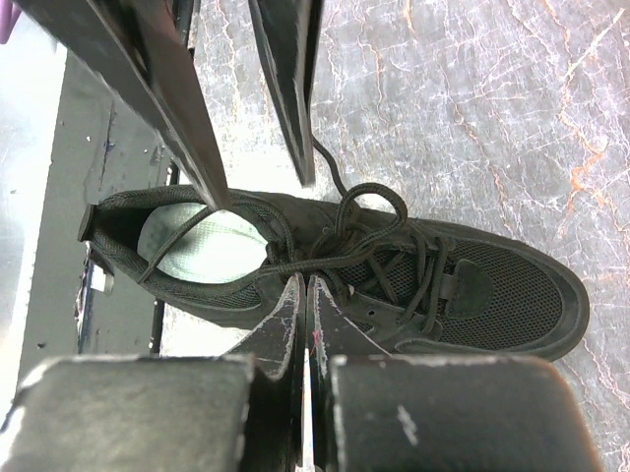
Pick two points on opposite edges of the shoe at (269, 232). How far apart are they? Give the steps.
Real size ≈ 25.6 cm
Edges: (93, 205), (580, 281)
Size in pixels = √((580 − 93)² + (281 − 205)²) = 493 px
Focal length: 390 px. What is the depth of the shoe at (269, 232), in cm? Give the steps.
Distance = focal length × real size / size in pixels = 390 × 25.6 / 493 = 20.3 cm
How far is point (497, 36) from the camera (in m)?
0.289
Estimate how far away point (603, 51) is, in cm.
27.4
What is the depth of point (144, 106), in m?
0.108
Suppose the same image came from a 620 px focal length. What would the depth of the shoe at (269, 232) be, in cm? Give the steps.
Distance = focal length × real size / size in pixels = 620 × 25.6 / 493 = 32.2 cm
